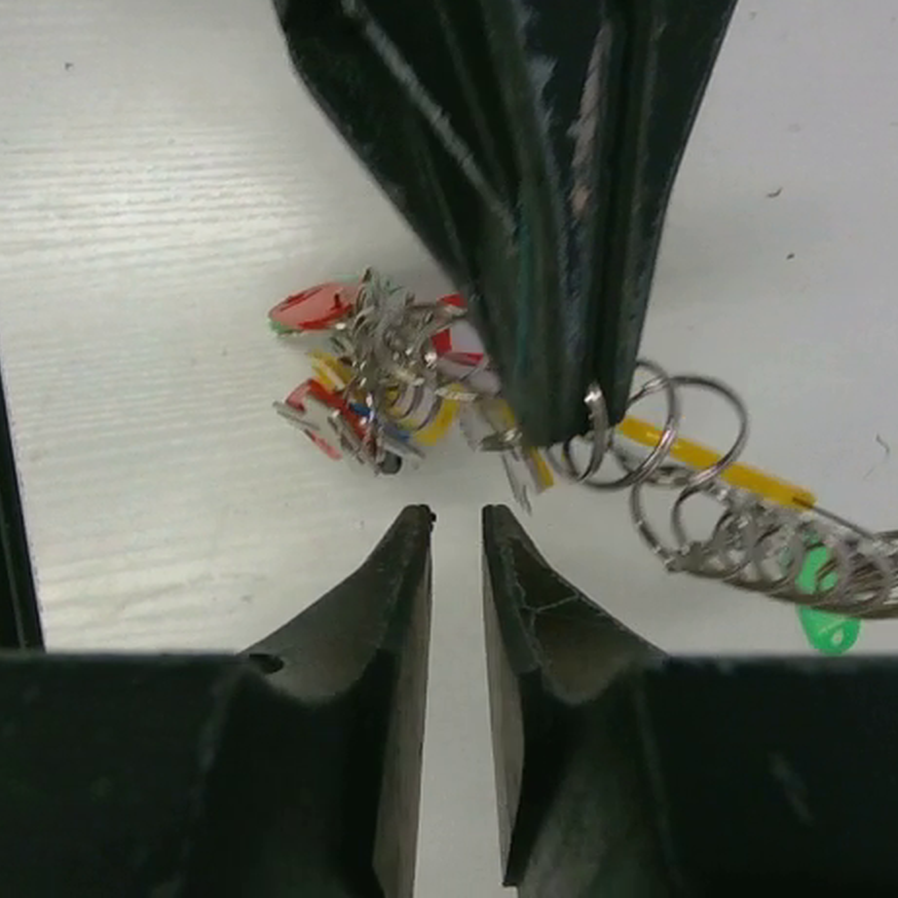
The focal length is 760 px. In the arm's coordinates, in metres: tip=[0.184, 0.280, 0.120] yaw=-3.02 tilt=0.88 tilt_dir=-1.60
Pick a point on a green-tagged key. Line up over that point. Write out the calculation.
Green-tagged key: pixel (828, 630)
Spot straight below the gripper: (401, 474)
Gap right in the picture ≈ 0.162 m
Gap up in the picture ≈ -0.062 m
Picture right, in the arm's axes = (cos(yaw), sin(yaw)) = (cos(-3.02), sin(-3.02)) = (-0.993, -0.121)
Picture up, in the arm's axes = (-sin(yaw), cos(yaw)) = (0.121, -0.993)
Move = gap right × picture right + gap up × picture up = 0.162 × (-0.993, -0.121) + (-0.062) × (0.121, -0.993) = (-0.168, 0.042) m
Target = tip + move = (0.184, 0.280) + (-0.168, 0.042) = (0.016, 0.322) m
Distance to move = √((-0.168)² + 0.042²) = 0.173 m
Already lined up (within 0.02 m)? 0.173 ≥ 0.02, so no
